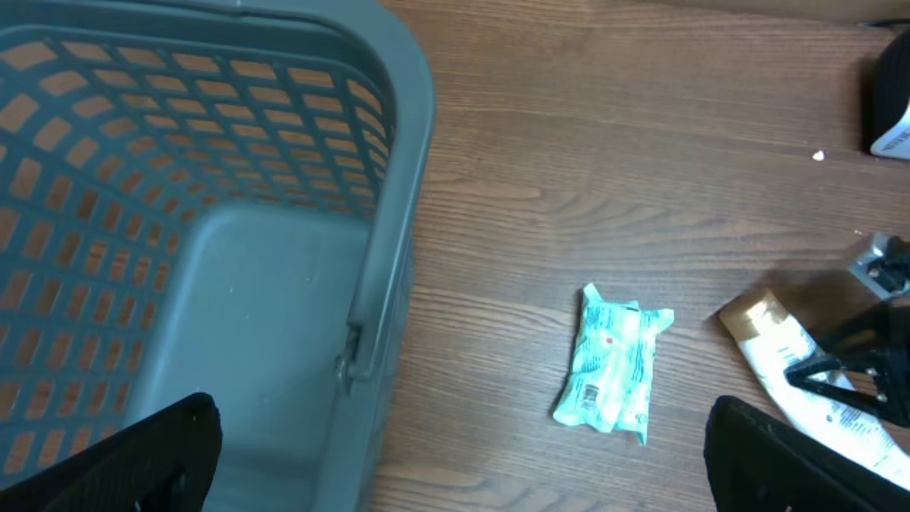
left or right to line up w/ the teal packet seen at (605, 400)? I'd say right.
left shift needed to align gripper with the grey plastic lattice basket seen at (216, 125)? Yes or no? yes
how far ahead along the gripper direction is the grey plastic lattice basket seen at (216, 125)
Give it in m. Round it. That'd be 0.26 m.
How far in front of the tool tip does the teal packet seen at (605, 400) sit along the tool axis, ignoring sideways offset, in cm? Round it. Around 23 cm to go.
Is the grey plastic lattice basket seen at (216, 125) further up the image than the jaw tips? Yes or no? Yes.
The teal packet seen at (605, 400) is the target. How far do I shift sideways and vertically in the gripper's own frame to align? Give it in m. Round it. Go 0.13 m right and 0.21 m down.
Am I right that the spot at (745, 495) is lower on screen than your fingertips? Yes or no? Yes.
